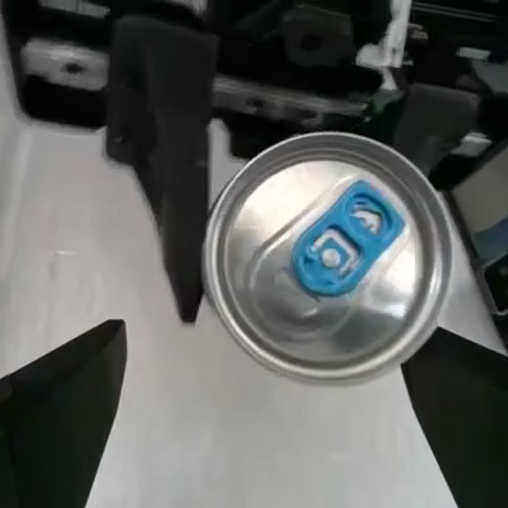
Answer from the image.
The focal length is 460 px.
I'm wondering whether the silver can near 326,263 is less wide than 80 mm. Yep
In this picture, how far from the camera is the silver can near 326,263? Around 9.4 cm
